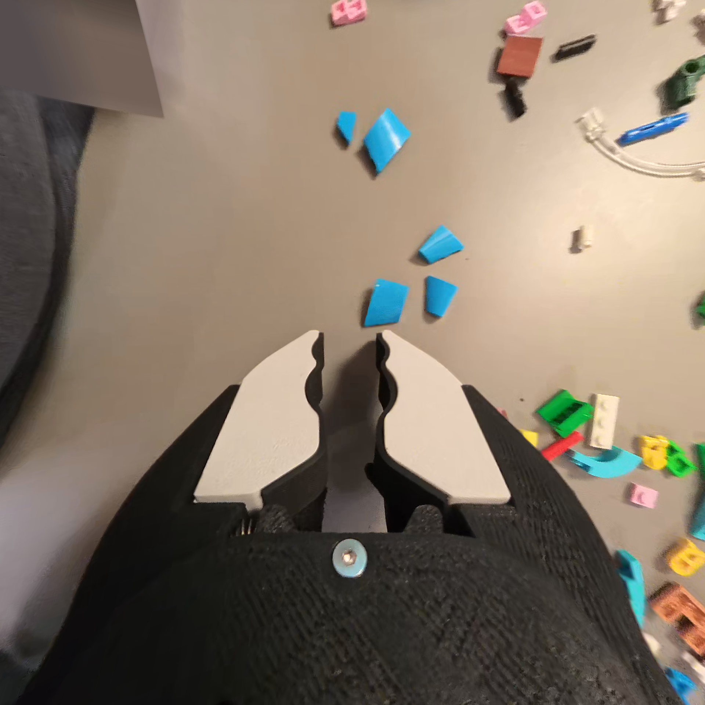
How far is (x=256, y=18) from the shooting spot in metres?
0.16

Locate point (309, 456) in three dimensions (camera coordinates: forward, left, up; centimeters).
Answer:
(7.2, 1.0, -2.5)

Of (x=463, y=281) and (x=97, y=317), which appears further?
(x=97, y=317)

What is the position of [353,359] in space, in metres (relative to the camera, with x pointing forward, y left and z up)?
(0.153, 0.000, -0.004)

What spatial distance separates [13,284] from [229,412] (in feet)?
0.41

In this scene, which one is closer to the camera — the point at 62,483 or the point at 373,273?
the point at 373,273

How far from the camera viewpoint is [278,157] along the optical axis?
0.520 feet

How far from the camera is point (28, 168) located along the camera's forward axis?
12.5cm

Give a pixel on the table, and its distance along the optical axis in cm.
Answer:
(228, 229), 16.2 cm

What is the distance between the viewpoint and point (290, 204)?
0.517ft

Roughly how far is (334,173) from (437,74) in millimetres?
69

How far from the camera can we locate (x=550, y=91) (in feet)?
0.46

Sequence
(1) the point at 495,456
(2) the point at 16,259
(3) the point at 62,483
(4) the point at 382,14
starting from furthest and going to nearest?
(3) the point at 62,483, (4) the point at 382,14, (2) the point at 16,259, (1) the point at 495,456

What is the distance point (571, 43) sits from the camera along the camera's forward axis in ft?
0.44

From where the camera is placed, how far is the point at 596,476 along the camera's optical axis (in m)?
0.14

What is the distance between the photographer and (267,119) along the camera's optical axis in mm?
159

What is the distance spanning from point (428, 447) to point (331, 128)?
0.542ft
